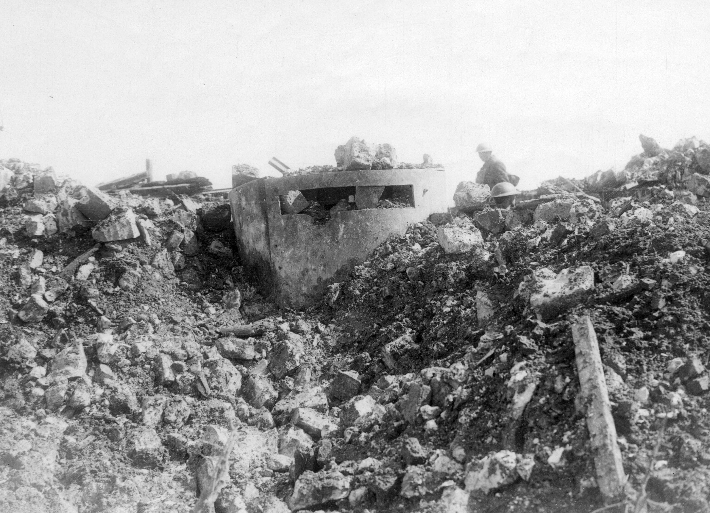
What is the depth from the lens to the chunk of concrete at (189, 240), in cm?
716.8
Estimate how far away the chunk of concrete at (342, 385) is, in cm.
503.1
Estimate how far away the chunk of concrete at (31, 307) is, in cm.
584.0
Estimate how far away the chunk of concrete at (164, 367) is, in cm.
523.8
